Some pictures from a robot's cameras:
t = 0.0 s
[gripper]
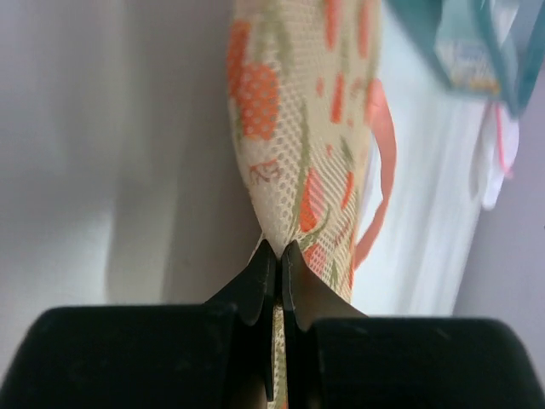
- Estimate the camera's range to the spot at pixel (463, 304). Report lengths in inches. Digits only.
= 33.4
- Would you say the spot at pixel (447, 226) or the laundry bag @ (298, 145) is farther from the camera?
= spot at pixel (447, 226)
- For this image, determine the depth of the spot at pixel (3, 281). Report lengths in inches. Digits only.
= 5.0
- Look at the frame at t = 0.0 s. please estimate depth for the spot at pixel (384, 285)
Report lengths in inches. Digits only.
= 16.9
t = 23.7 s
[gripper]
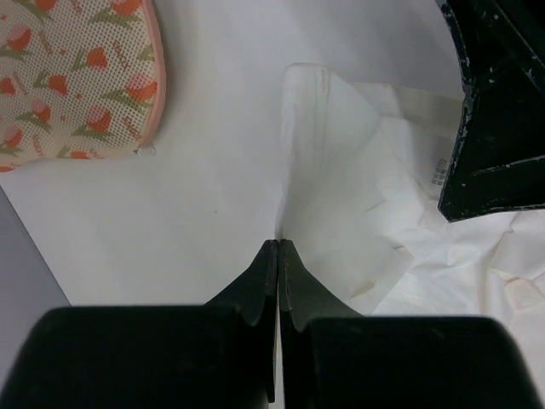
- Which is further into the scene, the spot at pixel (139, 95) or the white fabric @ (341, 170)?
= spot at pixel (139, 95)
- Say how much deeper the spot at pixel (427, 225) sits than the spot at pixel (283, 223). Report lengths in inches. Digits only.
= 1.9
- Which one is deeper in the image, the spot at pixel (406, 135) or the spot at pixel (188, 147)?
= spot at pixel (188, 147)
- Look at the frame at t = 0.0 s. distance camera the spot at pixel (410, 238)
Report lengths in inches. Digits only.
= 18.0
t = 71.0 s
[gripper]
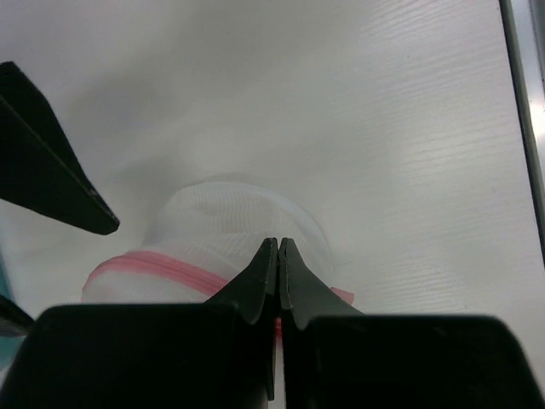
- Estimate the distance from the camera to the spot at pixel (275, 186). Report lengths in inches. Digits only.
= 10.3
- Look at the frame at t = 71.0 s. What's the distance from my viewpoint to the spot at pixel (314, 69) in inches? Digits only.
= 9.3
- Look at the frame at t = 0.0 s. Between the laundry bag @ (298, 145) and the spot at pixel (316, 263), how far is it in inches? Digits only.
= 2.5
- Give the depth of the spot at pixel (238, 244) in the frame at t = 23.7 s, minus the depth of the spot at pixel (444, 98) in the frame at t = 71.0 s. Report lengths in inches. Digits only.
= 3.9
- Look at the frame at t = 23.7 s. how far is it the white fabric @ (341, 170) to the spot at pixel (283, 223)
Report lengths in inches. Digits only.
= 2.4
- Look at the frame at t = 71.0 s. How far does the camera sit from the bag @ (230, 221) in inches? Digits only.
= 11.1
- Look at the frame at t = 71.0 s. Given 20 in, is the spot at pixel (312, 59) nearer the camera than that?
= Yes
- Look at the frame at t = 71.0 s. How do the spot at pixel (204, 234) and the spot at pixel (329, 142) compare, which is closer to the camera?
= spot at pixel (329, 142)
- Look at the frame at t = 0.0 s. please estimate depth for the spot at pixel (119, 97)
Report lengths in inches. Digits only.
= 5.6
